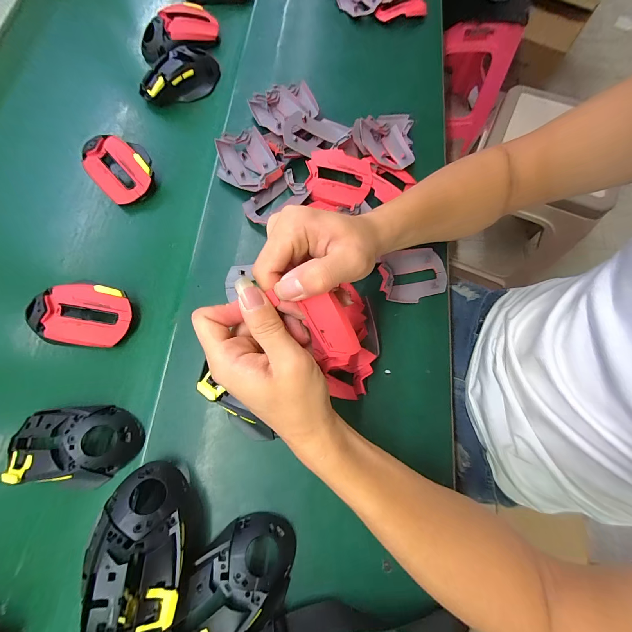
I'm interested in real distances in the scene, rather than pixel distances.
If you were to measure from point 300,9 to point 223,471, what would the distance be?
0.669m

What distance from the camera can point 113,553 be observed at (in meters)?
0.217

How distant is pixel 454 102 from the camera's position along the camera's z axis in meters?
1.276

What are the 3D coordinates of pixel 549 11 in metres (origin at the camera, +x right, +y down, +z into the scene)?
(0.842, -1.098, 1.067)

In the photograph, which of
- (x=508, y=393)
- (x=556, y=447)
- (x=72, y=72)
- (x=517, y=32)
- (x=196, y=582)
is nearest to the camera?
(x=196, y=582)

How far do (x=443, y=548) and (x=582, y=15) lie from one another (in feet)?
5.950

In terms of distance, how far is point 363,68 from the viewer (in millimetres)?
445

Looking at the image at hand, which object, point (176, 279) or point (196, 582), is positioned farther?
point (176, 279)

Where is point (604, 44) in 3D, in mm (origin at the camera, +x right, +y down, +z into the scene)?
(1262, -1188, 1294)

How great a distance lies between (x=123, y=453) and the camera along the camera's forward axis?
28.0 centimetres

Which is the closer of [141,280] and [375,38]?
[141,280]

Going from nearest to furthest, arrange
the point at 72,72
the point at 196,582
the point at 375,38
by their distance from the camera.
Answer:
1. the point at 196,582
2. the point at 375,38
3. the point at 72,72

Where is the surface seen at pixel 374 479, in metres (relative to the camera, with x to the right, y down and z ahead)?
(0.041, 0.116, 0.209)

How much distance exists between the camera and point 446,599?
210 mm

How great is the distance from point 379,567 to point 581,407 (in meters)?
0.246

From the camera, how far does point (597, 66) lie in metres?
1.290

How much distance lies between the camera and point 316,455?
201 mm

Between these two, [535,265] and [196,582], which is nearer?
[196,582]

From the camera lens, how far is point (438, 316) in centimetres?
33.3

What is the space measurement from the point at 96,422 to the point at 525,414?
44.6 centimetres

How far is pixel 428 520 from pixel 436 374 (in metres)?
0.144

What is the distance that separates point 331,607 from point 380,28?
0.722 m

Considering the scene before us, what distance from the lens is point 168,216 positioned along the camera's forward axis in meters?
0.372
